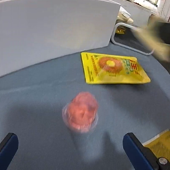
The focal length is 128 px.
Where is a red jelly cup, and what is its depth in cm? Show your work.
Location: (81, 114)
Opposite edges: (70, 128), (94, 96)
Apparent size = sqrt((94 - 70)**2 + (128 - 96)**2) = 40 px
Actual size ~ 4.7 cm
Distance from the camera = focal length * actual size / apparent size = 128 * 4.7 / 40 = 15.0 cm
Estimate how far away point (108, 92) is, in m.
0.20
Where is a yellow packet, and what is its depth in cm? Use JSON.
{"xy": [115, 68], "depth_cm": 21.8}
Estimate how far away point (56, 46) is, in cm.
21.5
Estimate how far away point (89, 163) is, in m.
0.12
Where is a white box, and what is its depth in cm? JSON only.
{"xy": [44, 34], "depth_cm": 18.2}
